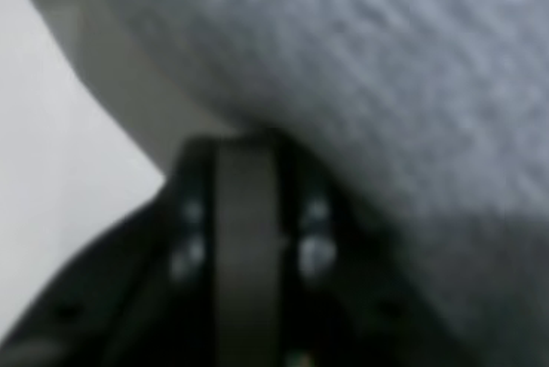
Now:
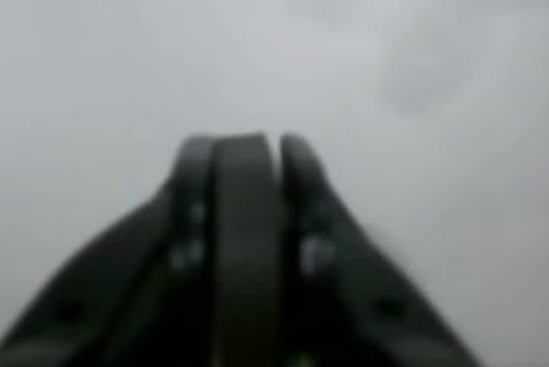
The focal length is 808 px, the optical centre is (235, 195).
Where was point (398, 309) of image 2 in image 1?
on the gripper
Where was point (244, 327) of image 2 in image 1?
moved
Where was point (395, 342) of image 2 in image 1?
on the gripper
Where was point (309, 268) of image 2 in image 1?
on the gripper
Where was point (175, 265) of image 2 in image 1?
on the gripper
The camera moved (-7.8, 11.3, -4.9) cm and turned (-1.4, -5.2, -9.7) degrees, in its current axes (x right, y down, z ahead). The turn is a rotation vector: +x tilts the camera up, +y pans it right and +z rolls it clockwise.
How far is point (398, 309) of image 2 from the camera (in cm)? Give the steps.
Same point in image 1: it moves with the camera, so can't triangulate
Depth by eye ≈ 8.5 cm
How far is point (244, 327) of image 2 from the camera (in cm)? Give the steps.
Same point in image 1: it moved, so can't triangulate
Depth by eye ≈ 9.4 cm
